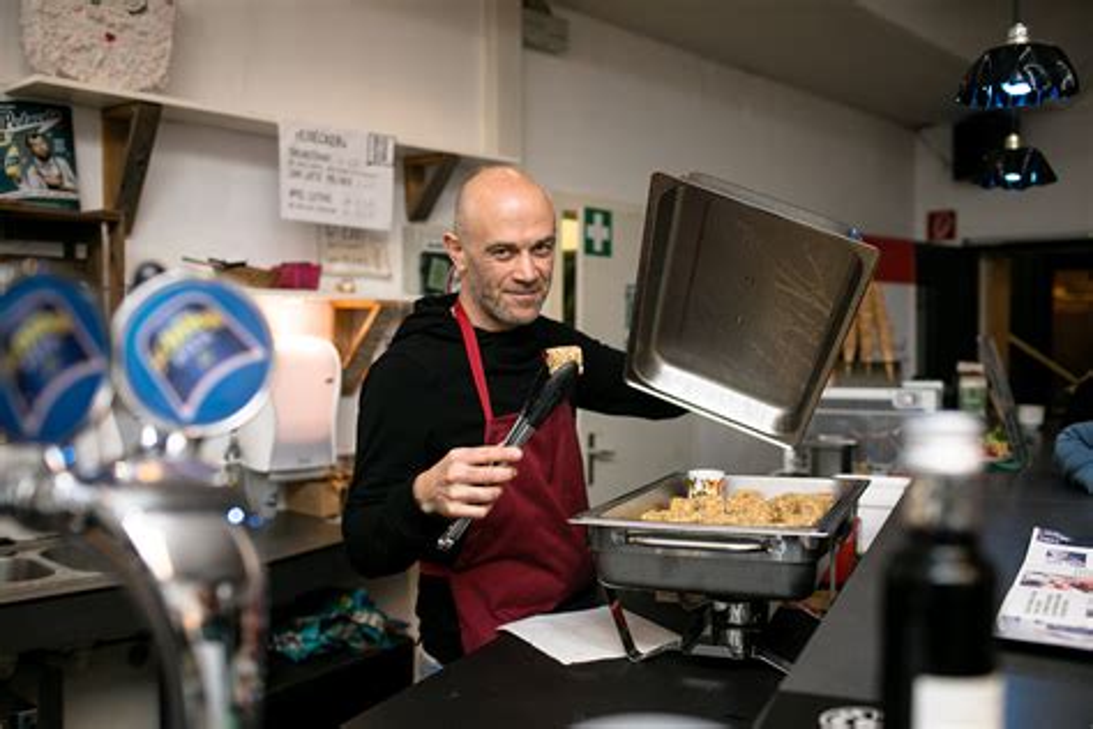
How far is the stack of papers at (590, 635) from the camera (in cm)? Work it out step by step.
Edges: (501, 628), (679, 639)
Real span ≈ 29.1 cm
Apparent span = √((679 - 501)² + (639 - 628)²) = 178 px
Focal length ≈ 970 px
Depth = focal length · real span / apparent span = 970 · 29.1 / 178 = 158.6 cm
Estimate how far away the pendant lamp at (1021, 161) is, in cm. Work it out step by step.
Edges: (975, 179), (1057, 179)
Real span ≈ 35.2 cm
Apparent span = 1057 - 975 = 82 px
Depth = focal length · real span / apparent span = 970 · 35.2 / 82 = 416.4 cm
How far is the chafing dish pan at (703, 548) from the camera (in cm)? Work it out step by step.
Edges: (573, 520), (848, 529)
Real span ≈ 36.8 cm
Apparent span = √((848 - 573)² + (529 - 520)²) = 275 px
Depth = focal length · real span / apparent span = 970 · 36.8 / 275 = 129.8 cm
